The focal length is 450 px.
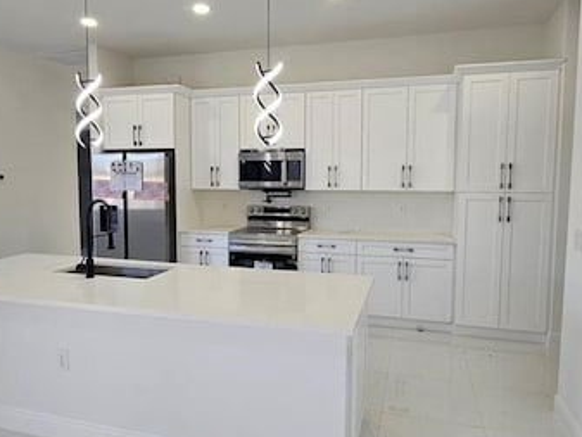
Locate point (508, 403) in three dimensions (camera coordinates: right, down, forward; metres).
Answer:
(1.40, 1.19, 2.98)

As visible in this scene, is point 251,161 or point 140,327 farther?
point 251,161

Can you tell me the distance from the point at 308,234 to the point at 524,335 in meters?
2.15

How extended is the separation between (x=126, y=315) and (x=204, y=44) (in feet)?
11.5

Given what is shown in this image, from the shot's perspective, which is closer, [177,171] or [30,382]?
[30,382]

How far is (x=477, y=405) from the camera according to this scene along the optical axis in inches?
116

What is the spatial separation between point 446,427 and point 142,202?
3.53 metres

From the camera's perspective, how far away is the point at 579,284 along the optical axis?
8.30ft

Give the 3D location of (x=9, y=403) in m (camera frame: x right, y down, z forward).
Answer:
(-1.65, 1.08, 2.60)

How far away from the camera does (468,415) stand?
2821 mm

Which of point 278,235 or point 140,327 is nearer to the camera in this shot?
point 140,327

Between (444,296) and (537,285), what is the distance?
766 mm

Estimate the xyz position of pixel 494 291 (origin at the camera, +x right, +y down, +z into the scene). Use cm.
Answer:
(180, 64, 405)

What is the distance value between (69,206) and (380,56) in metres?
4.51

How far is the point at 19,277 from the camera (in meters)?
2.62

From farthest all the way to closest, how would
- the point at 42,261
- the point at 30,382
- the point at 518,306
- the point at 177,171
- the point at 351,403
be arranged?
the point at 177,171 → the point at 518,306 → the point at 42,261 → the point at 30,382 → the point at 351,403

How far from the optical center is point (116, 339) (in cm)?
235

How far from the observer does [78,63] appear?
576 centimetres

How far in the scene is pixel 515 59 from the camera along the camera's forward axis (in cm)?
439

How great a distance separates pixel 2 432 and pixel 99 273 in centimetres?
103

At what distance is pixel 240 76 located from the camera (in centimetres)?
514

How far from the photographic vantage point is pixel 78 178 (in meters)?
6.19

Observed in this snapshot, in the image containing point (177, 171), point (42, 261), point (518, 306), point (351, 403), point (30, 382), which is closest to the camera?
point (351, 403)
